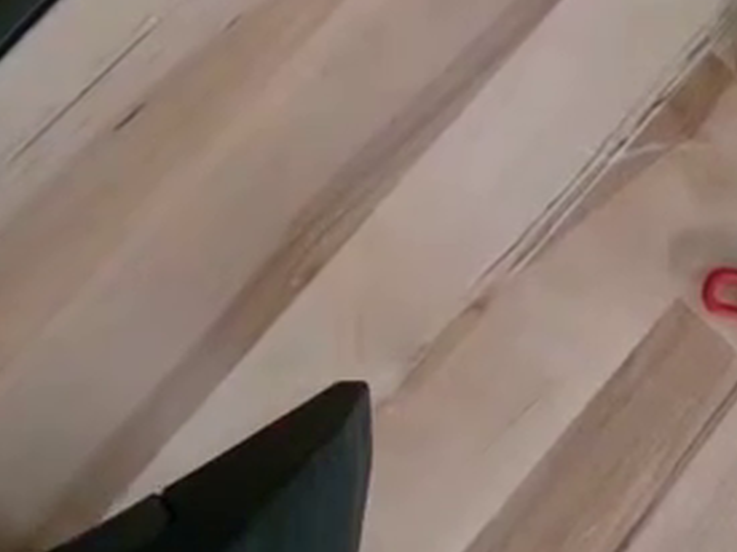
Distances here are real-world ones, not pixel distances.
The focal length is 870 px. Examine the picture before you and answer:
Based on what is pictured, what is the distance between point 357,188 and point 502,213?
0.043 m

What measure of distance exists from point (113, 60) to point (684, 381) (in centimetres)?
19.1

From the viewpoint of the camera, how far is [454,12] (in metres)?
0.248

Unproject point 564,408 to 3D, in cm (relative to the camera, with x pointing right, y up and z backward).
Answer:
(6.1, -4.1, -26.3)

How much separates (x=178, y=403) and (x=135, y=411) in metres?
0.011

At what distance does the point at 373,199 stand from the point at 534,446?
90mm

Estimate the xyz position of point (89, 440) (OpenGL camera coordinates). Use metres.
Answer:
(-0.074, -0.045, -0.252)

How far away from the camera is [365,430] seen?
0.364ft

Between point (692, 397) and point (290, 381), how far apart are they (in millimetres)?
126

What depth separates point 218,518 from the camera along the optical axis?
72 mm

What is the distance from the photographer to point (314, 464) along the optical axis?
0.278 feet

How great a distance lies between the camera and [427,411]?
26.0 cm

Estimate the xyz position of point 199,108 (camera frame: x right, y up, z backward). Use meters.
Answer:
(-0.044, 0.045, -0.245)

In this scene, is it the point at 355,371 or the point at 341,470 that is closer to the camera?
the point at 341,470

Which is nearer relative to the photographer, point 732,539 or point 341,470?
point 341,470

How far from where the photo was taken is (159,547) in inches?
2.69

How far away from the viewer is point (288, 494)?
7.8 centimetres

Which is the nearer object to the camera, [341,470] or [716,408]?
[341,470]

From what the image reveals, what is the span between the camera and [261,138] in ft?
0.811

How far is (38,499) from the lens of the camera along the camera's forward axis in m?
0.253

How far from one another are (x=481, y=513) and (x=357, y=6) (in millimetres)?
153
